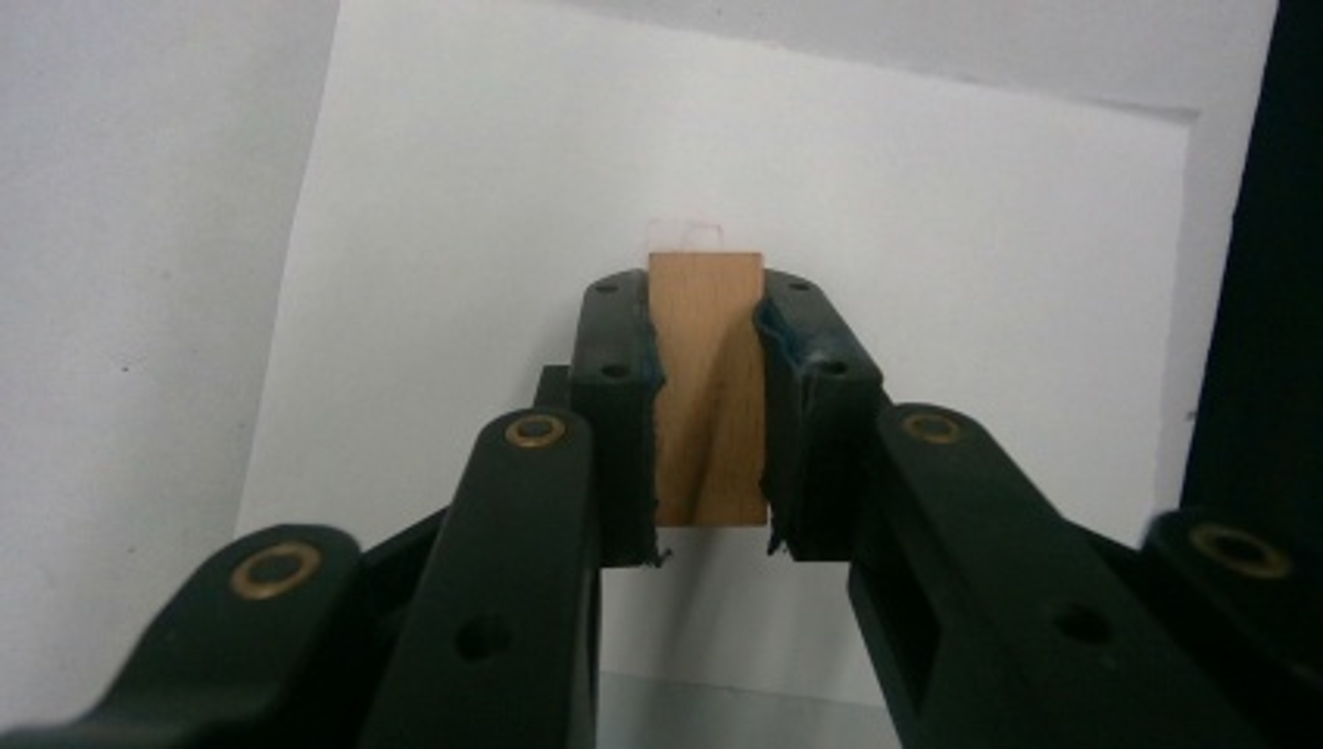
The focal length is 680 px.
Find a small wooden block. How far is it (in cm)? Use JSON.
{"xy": [709, 391], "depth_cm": 9.7}
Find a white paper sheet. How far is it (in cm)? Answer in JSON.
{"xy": [937, 313], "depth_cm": 11.2}
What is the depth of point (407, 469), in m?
0.10
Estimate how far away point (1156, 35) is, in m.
0.12
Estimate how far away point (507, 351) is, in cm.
10.7
